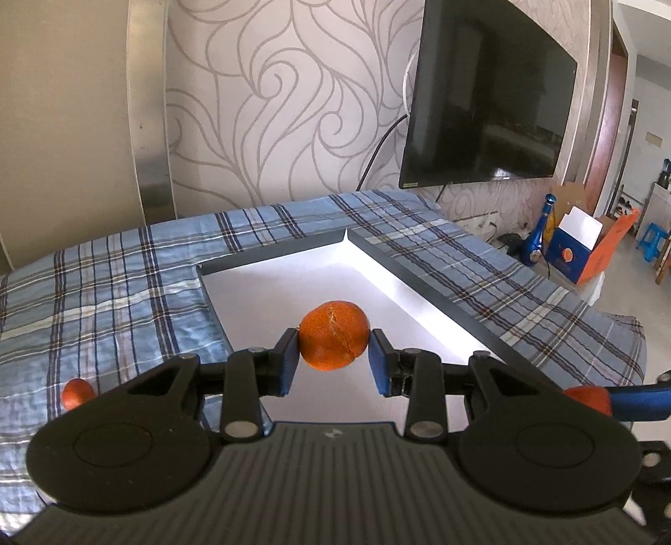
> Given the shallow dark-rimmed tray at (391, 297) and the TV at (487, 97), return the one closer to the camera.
shallow dark-rimmed tray
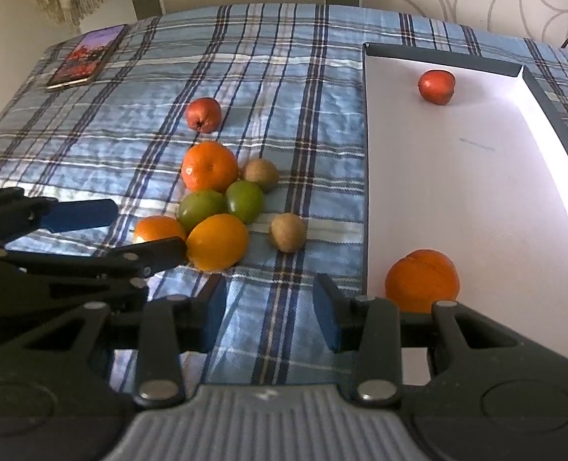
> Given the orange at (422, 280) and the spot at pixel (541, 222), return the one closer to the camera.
orange at (422, 280)
